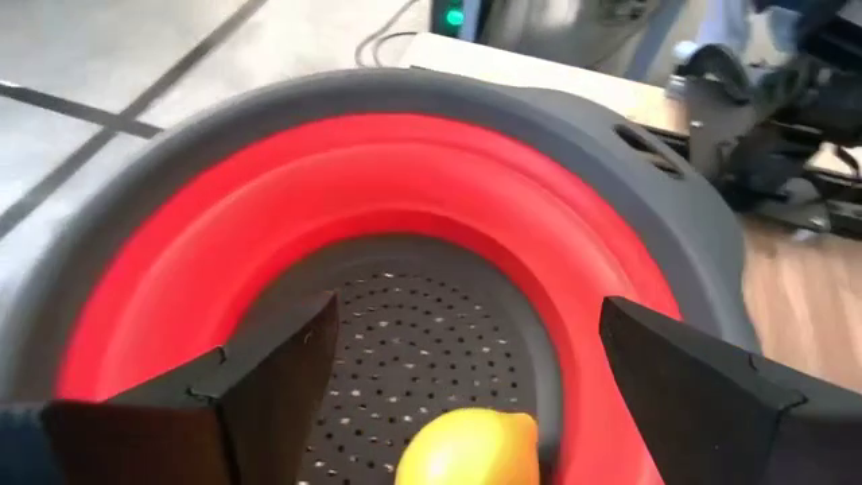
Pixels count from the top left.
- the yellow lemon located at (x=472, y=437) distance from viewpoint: 0.134 meters
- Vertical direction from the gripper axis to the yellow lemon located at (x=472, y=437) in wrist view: down
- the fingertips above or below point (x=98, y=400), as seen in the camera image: above
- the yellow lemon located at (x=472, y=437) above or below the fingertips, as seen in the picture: below
